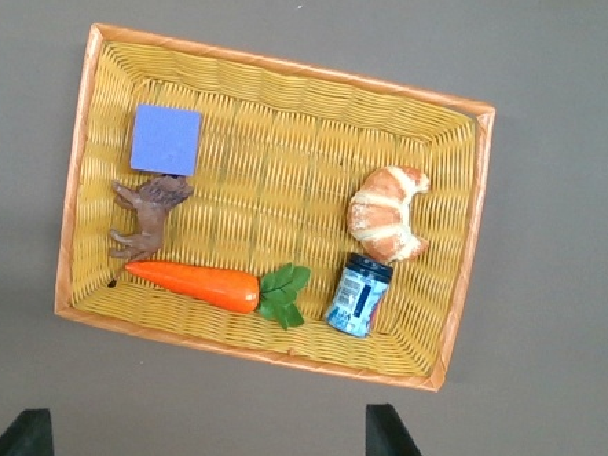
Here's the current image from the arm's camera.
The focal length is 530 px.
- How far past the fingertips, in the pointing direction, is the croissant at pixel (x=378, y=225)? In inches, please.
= 14.4
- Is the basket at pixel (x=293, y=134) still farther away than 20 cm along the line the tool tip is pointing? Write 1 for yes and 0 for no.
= 1
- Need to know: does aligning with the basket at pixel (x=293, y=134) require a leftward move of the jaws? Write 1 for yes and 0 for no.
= 0
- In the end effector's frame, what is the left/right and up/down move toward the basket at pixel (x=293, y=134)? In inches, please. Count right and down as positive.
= [2.5, -4.0]
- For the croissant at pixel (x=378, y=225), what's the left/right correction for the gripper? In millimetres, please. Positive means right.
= 145
